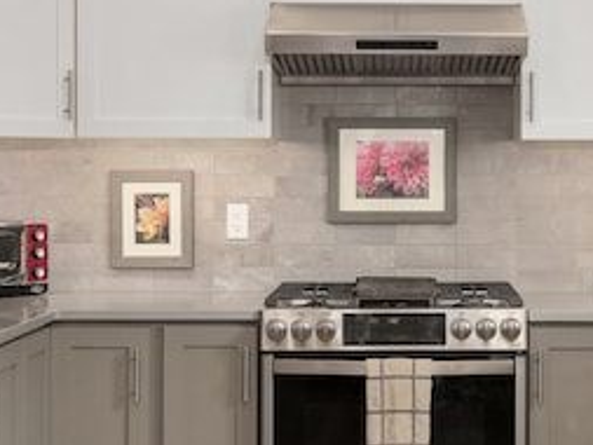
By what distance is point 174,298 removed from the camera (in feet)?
14.1

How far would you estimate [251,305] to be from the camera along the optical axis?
4045 millimetres

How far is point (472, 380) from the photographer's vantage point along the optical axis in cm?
381

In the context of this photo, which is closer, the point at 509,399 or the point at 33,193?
the point at 509,399

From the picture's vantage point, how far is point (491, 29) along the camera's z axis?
3.92 m

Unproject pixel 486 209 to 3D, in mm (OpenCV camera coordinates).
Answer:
(651, -43, 4418)

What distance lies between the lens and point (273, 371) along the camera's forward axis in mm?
3867

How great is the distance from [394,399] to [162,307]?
0.76 m

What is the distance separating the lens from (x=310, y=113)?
4.46 metres

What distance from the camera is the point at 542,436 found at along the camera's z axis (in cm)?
385

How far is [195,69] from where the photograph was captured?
416 cm

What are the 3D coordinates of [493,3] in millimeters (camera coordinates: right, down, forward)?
(620, -692, 4030)

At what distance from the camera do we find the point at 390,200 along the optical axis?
14.5 feet

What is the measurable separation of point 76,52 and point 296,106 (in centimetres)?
76

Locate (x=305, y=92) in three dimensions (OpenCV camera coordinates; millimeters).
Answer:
(33, -446, 4448)

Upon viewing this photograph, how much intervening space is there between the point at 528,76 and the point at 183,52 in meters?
1.10

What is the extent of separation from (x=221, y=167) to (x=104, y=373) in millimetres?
878

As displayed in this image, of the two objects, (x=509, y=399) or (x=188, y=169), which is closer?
(x=509, y=399)

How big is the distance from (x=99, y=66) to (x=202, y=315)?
88 centimetres

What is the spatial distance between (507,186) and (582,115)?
44cm
